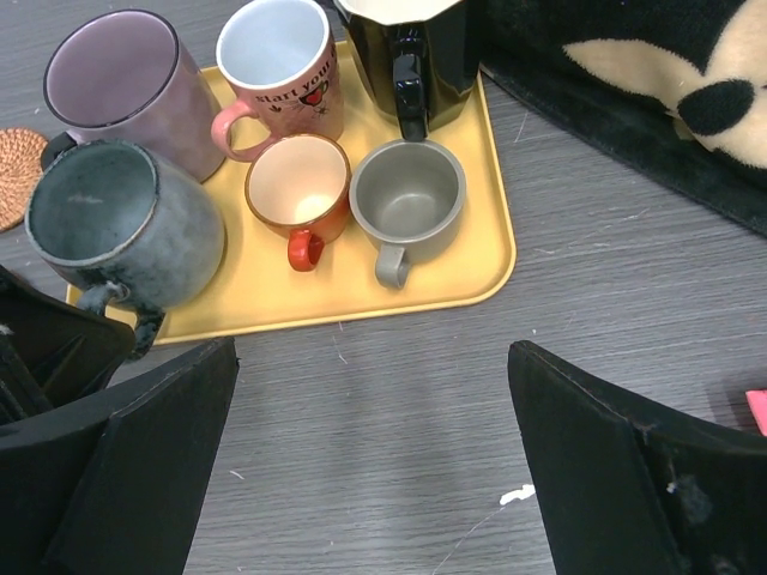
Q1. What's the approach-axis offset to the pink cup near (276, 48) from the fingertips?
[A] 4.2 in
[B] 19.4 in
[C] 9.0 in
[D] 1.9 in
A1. C

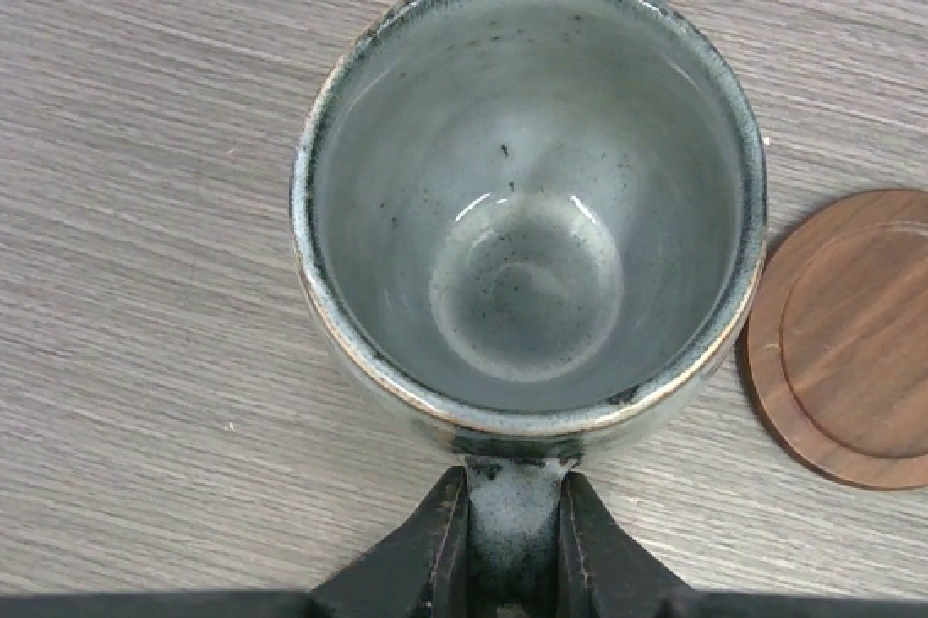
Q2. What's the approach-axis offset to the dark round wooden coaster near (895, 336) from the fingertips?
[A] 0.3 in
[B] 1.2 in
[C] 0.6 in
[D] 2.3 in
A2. D

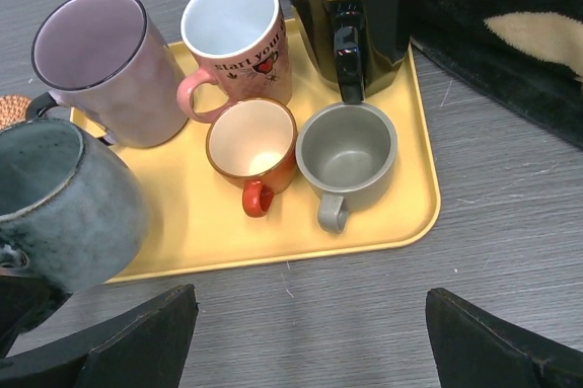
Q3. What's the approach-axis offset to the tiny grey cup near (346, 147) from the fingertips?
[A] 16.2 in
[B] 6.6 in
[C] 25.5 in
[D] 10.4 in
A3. B

